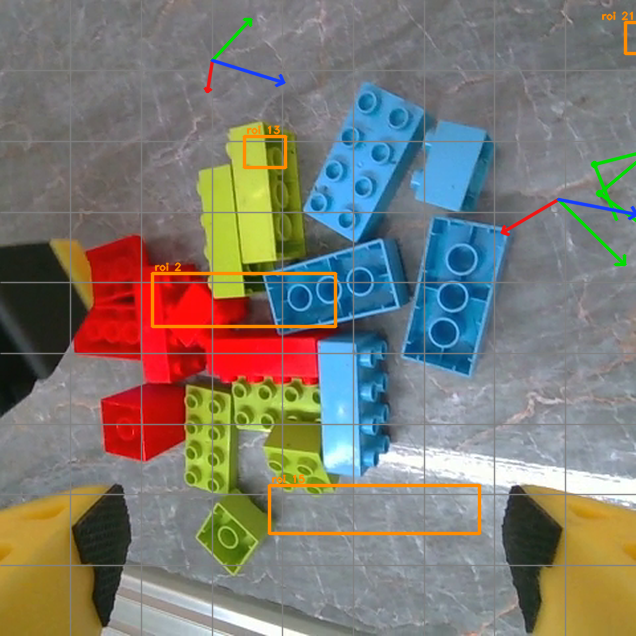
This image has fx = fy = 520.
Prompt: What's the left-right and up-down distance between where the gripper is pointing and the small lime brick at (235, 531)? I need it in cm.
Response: Left by 4.4 cm, then down by 16.3 cm

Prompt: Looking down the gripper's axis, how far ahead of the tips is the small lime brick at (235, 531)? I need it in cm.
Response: Around 13.7 cm

